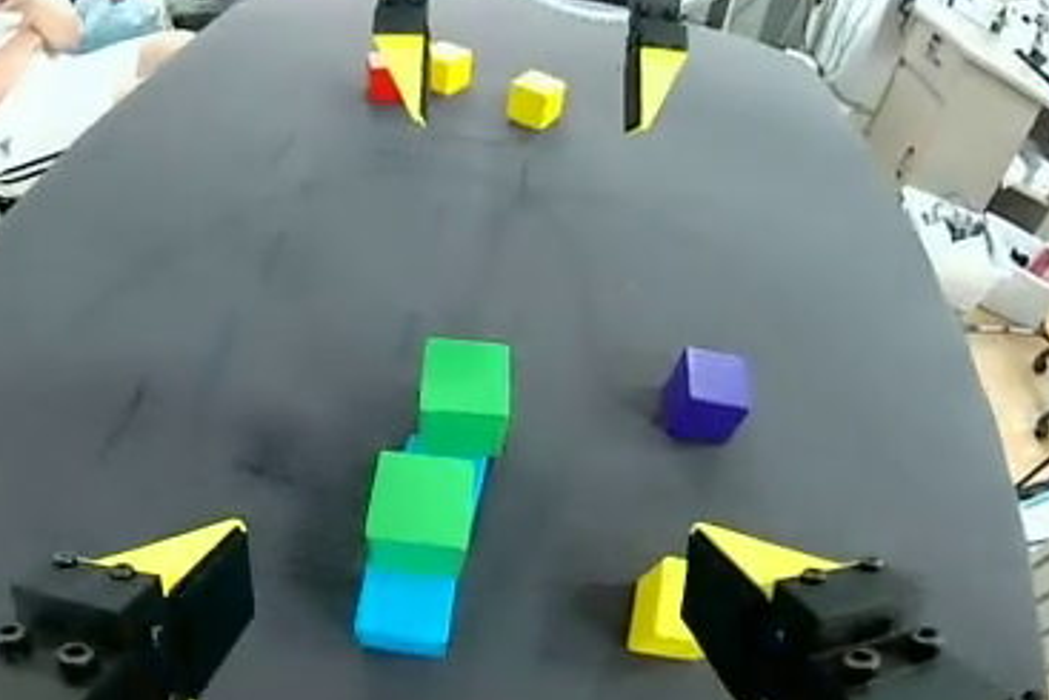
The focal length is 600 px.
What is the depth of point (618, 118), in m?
0.456
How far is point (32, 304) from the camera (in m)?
0.283
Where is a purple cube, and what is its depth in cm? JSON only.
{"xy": [707, 398], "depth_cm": 24.5}
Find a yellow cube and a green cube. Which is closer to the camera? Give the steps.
Yellow cube: pixel (535, 98), depth ≈ 41.4 cm
Green cube: pixel (467, 387), depth ≈ 20.5 cm
Depths: 20.5 < 41.4
Answer: green cube
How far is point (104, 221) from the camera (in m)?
0.333
